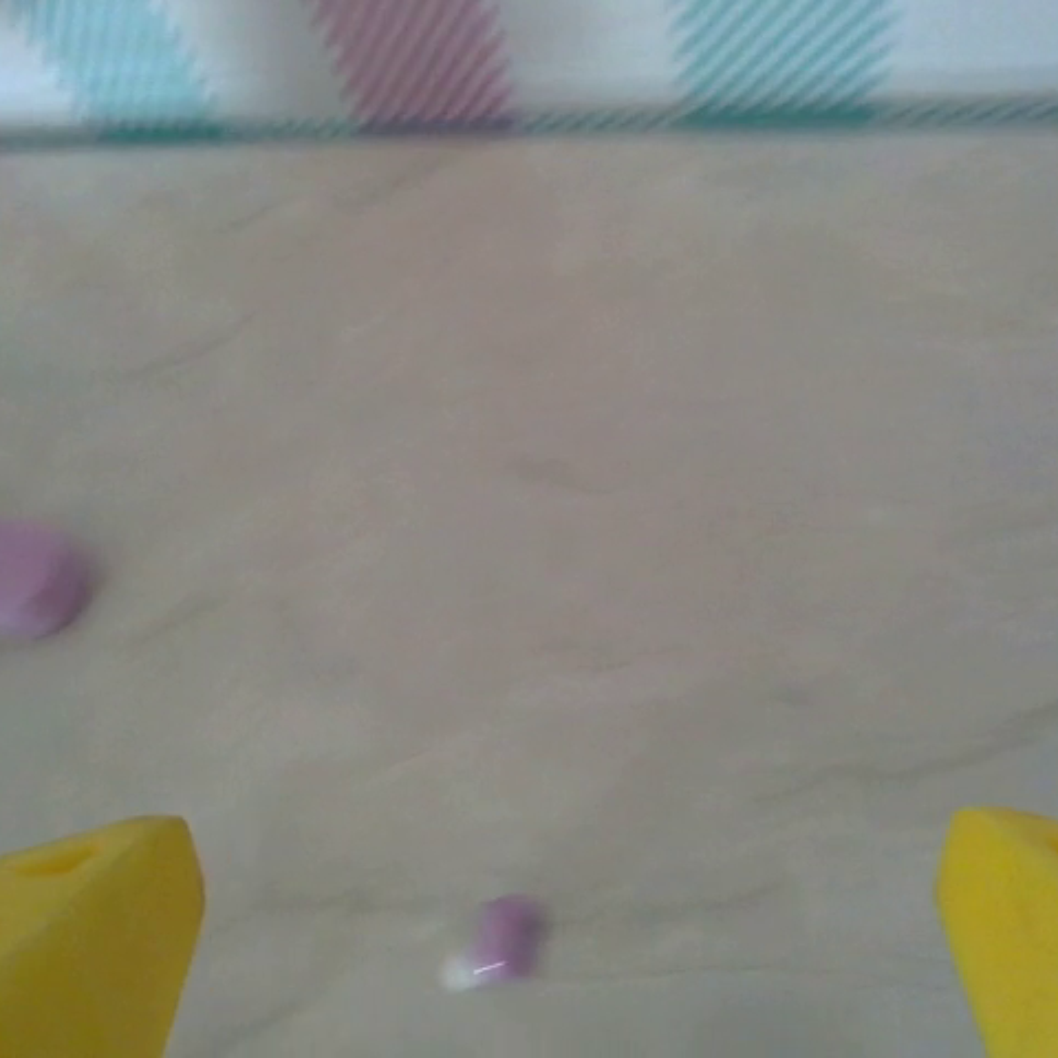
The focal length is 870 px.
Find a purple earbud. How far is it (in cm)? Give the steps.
Location: (503, 942)
Edges: (474, 988), (535, 901)
Apparent span = √((535 - 474)² + (988 - 901)²) = 106 px
Real span ≈ 2.8 cm
Distance from the camera = focal length × real span / apparent span = 870 × 2.8 / 106 = 23.0 cm
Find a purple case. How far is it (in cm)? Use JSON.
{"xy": [3, 578], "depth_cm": 31.4}
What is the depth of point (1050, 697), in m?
0.247
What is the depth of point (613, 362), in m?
0.338
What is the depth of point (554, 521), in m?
0.309
